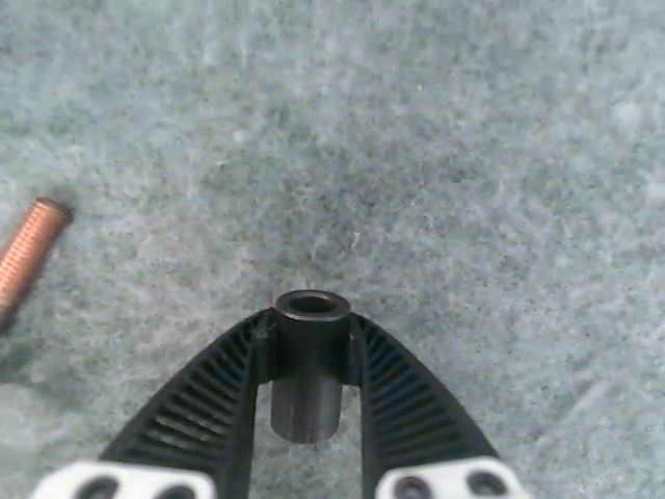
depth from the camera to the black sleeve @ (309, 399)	4.6 in
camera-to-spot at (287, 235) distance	5.4 in
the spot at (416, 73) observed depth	5.4 in
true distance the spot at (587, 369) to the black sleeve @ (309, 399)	3.5 in
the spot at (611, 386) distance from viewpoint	5.7 in
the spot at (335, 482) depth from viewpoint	5.6 in
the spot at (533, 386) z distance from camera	5.7 in
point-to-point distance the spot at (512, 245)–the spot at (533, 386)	1.7 in
